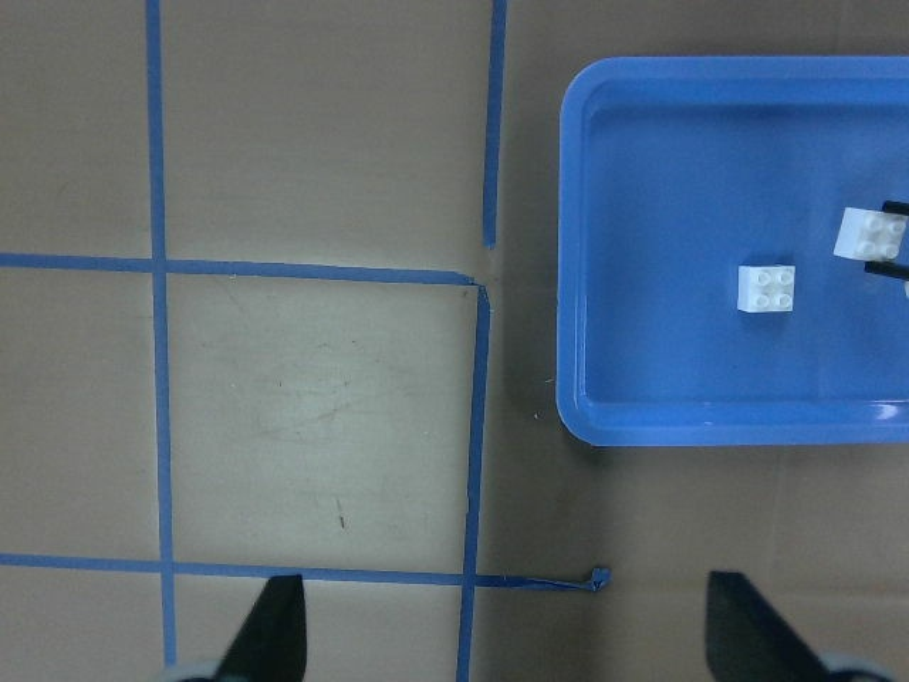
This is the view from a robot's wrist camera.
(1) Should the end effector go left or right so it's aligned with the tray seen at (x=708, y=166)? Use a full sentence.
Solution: Compared with the jaws, the tray seen at (x=708, y=166) is off to the right.
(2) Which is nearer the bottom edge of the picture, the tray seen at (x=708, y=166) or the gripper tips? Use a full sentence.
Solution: The gripper tips are closer to the bottom edge than the tray seen at (x=708, y=166).
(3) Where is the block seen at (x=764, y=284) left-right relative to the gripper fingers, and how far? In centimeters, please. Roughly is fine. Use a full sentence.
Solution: The arm's lateral step to align the jaws with the block seen at (x=764, y=284) is 20 centimeters right.
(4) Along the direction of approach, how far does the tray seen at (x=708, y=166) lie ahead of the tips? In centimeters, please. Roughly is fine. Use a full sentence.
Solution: Counting only the direction the gripper points, the tray seen at (x=708, y=166) is ahead of the jaw tips by 33 centimeters.
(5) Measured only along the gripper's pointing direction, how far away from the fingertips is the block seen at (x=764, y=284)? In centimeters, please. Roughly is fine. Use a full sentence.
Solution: The along-axis distance from the fingertips to the block seen at (x=764, y=284) works out to 31 centimeters.
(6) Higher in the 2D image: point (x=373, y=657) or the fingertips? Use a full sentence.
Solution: The fingertips are higher in the 2D image.
